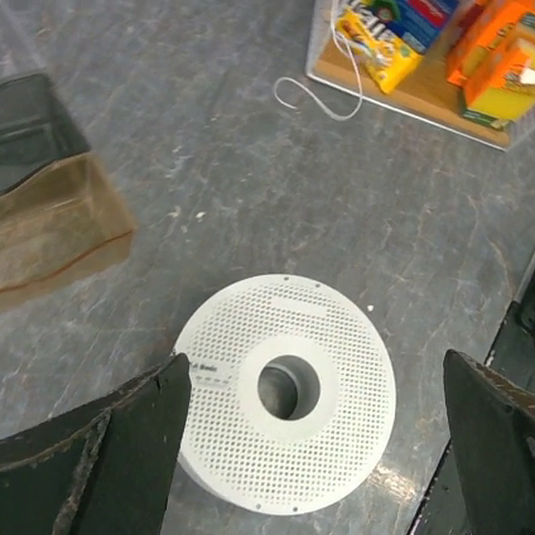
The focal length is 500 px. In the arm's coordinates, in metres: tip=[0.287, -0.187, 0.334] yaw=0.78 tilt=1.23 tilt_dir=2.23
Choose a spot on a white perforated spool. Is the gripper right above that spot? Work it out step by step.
White perforated spool: pixel (265, 463)
Going straight down, the gripper lands at: (210, 433)
Error right in the picture: about 0.045 m
Error up in the picture: about -0.023 m
Picture right, in the arm's axes = (cos(yaw), sin(yaw)) = (cos(0.78), sin(0.78)) = (0.711, 0.703)
Picture up, in the arm's axes = (-sin(yaw), cos(yaw)) = (-0.703, 0.711)
Move = error right * picture right + error up * picture up = 0.045 * (0.711, 0.703) + (-0.023) * (-0.703, 0.711) = (0.048, 0.015) m
New position = tip + move = (0.287, -0.187) + (0.048, 0.015) = (0.335, -0.172) m
Length of the move = sqrt(0.048^2 + 0.015^2) = 0.050 m
Lined up (within 0.02 m)? 0.050 >= 0.02, so no
